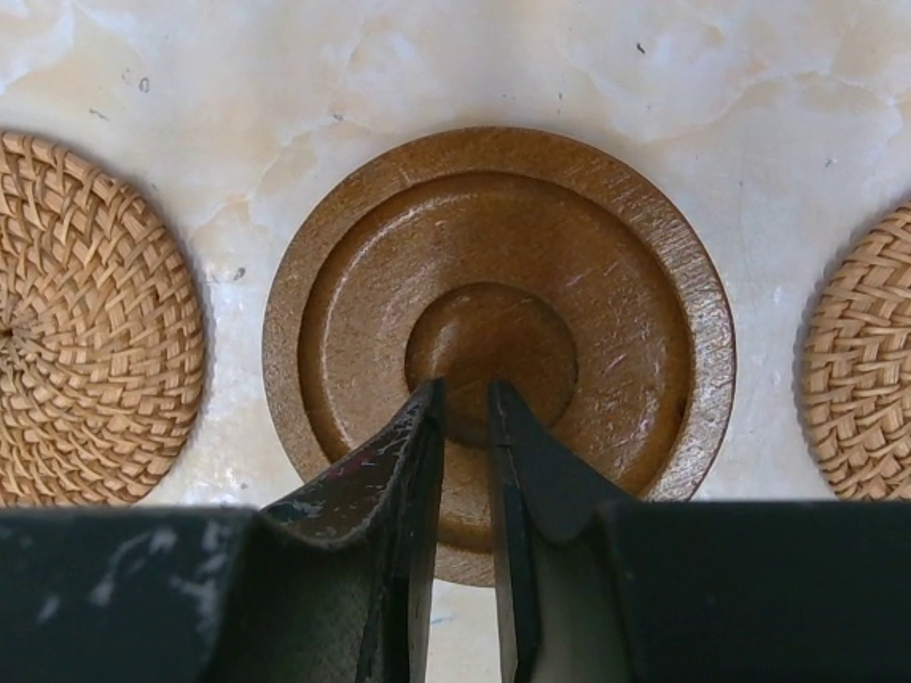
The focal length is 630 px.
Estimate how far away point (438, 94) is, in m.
0.144
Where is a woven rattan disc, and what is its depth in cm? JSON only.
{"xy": [86, 312], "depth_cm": 15.7}
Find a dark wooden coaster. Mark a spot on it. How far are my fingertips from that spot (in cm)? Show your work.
Where the fingertips would meet: pixel (465, 390), depth ~ 14.9 cm
Dark wooden coaster: pixel (483, 253), depth ~ 14.2 cm
Forward = object depth - fingertip depth = 14.2 - 14.9 = -0.7 cm
Right of the fingertips ~ 0.4 cm
Down from the fingertips ~ -3.2 cm
Straight-line distance = sqrt(forward**2 + right**2 + down**2) = sqrt((-0.7)**2 + 0.4**2 + (-3.2)**2) = 3.3 cm
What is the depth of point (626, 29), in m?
0.138
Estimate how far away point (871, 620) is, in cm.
3.0
